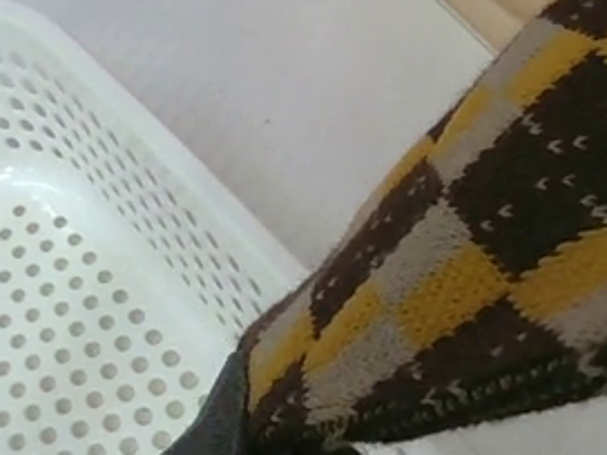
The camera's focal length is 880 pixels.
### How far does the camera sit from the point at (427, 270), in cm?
10.0

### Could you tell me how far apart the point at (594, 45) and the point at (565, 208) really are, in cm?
2.5

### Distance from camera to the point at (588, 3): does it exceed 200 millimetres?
Nope.

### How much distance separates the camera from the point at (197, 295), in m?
0.327

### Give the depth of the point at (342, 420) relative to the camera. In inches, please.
3.6

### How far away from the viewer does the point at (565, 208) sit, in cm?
9.4

